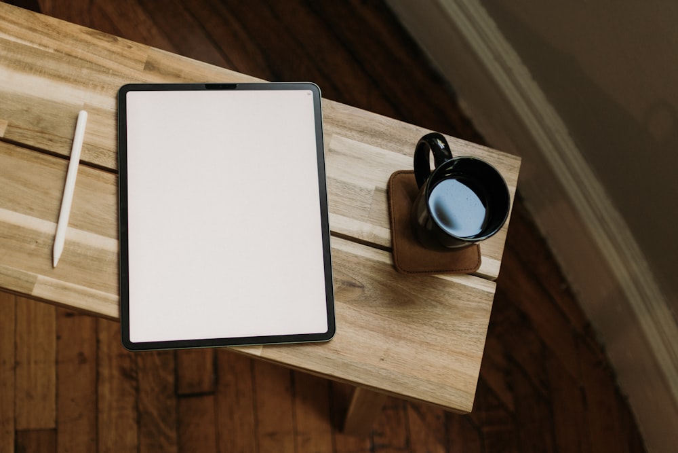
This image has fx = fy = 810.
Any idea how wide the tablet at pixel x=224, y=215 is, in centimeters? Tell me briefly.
To fit around the tablet at pixel x=224, y=215, the fingers should spread 21.6 cm.
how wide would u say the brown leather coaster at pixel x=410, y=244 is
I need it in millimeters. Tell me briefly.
To fit around the brown leather coaster at pixel x=410, y=244, the fingers should spread 90 mm.
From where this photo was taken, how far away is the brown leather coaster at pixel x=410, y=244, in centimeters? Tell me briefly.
The camera is separated from the brown leather coaster at pixel x=410, y=244 by 87.5 cm.
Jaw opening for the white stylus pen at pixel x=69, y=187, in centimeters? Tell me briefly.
To grasp the white stylus pen at pixel x=69, y=187, the gripper must open about 1.0 cm.
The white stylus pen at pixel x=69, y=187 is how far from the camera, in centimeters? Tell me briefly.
The white stylus pen at pixel x=69, y=187 sits 85.6 cm from the camera.
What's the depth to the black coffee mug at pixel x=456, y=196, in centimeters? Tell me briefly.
The z-distance from the camera to the black coffee mug at pixel x=456, y=196 is 83.4 cm.
